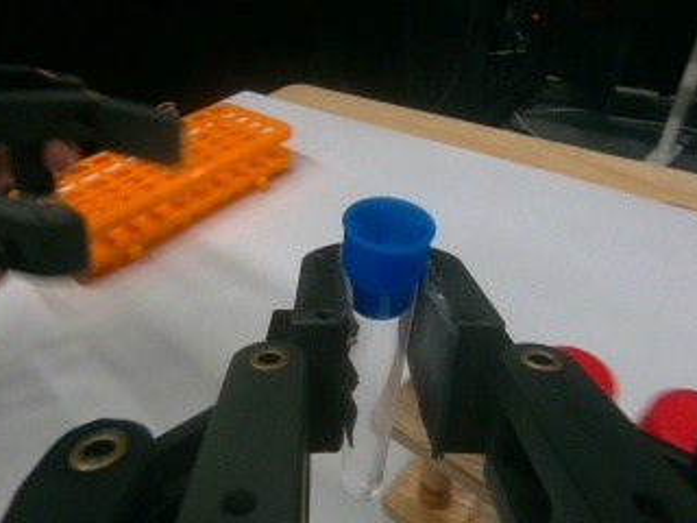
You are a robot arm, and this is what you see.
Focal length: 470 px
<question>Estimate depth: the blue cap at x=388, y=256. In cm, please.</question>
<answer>7.0 centimeters</answer>
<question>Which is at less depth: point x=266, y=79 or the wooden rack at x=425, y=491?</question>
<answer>The wooden rack at x=425, y=491</answer>
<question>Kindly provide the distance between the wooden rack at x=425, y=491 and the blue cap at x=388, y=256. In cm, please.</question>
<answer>16.8 centimeters</answer>
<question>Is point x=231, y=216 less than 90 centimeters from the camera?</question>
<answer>Yes</answer>
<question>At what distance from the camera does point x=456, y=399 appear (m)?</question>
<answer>0.080 meters</answer>
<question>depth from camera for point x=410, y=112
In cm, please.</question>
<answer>61.2 centimeters</answer>
